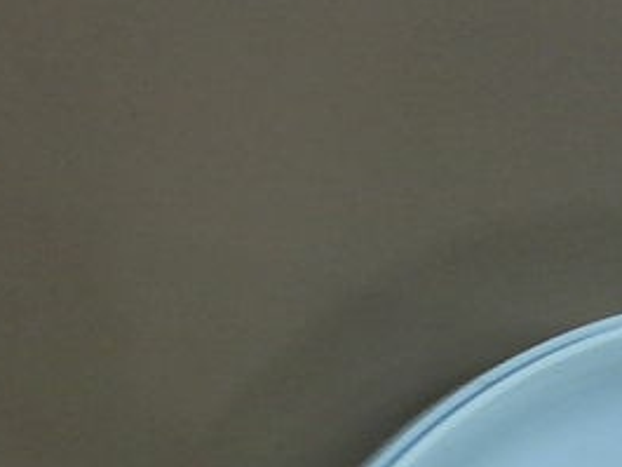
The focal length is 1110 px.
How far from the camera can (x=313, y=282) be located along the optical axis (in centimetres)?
19.3

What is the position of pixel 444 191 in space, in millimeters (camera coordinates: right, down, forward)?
(24, -7, 199)

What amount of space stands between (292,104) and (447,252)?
3.8 cm

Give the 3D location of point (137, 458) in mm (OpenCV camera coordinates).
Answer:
(-30, 38, 186)

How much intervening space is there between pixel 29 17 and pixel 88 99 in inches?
0.58

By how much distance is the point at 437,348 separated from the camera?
0.200 metres

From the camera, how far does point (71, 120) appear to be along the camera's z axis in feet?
0.589

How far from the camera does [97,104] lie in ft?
0.592

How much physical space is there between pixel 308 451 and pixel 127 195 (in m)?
0.055

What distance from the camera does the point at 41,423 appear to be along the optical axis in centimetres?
18.1

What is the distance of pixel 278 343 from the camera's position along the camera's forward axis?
0.629ft

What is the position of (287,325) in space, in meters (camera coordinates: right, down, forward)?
(-0.004, 0.016, 0.192)

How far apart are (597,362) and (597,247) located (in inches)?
0.86

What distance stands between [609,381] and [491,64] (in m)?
0.063

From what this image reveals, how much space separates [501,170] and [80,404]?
0.085 m

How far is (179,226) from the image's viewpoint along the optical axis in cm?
18.5

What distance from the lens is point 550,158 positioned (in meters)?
0.204

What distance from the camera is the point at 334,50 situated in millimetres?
191
